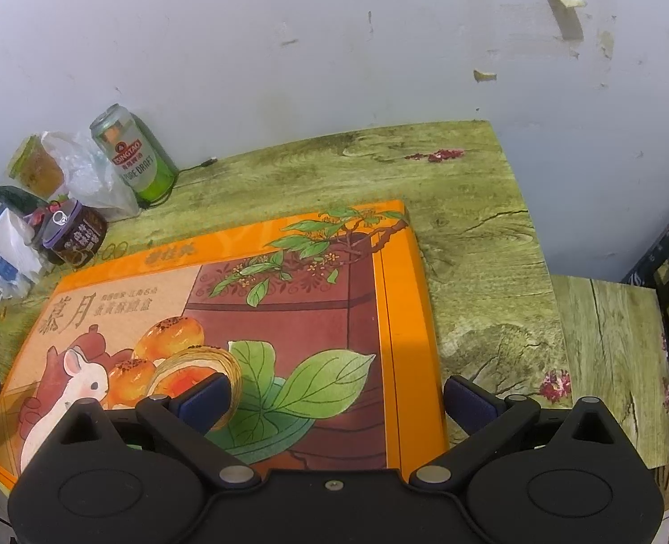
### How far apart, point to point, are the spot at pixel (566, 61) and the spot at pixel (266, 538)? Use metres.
A straight line from the spot at pixel (566, 61) to the spot at pixel (266, 538) would be 0.473 m long.

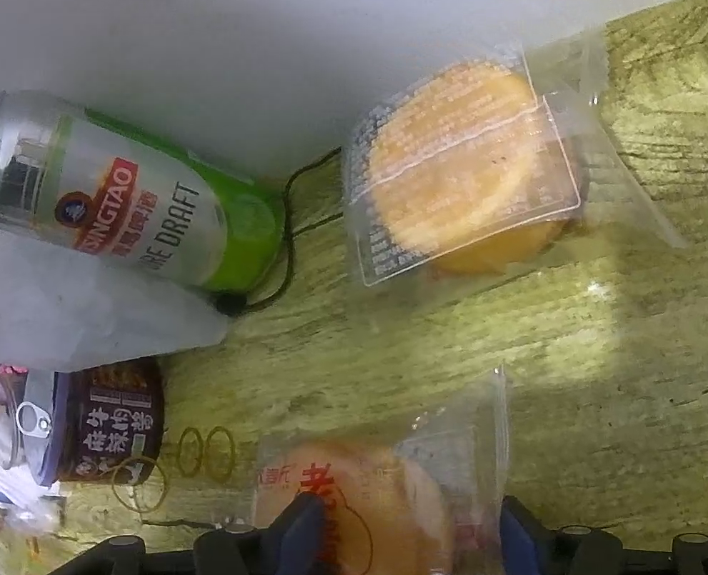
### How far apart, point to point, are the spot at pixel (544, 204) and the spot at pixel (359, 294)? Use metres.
A straight line from the spot at pixel (544, 204) to the spot at pixel (359, 294) would be 0.106 m long.

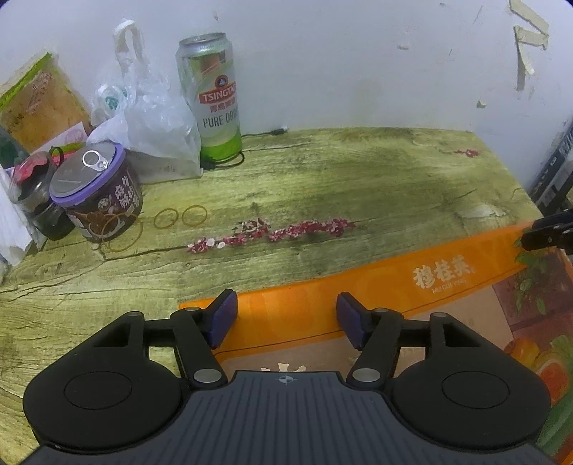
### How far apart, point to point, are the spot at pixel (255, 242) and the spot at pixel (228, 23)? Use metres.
A straight line from the spot at pixel (255, 242) to the spot at pixel (228, 23) would be 0.261 m long.

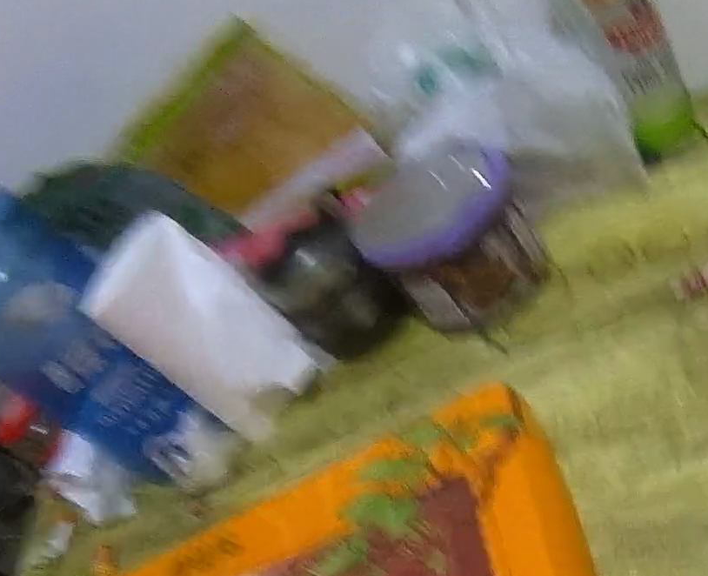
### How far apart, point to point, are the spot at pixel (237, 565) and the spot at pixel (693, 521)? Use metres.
A straight line from the spot at pixel (237, 565) to the spot at pixel (693, 521) would be 0.231 m long.

